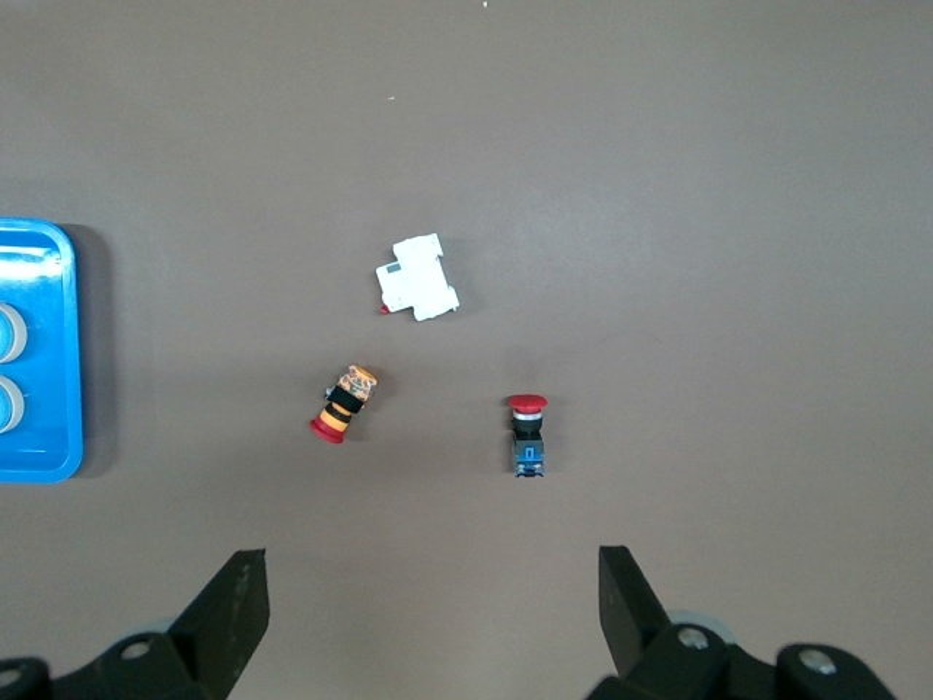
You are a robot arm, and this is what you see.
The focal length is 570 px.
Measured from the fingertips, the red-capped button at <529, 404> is 398 millimeters away.
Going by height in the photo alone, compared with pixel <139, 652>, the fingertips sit higher.
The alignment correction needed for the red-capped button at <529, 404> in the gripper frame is 73 millimeters right and 37 millimeters down.
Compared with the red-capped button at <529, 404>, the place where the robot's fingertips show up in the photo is lower.
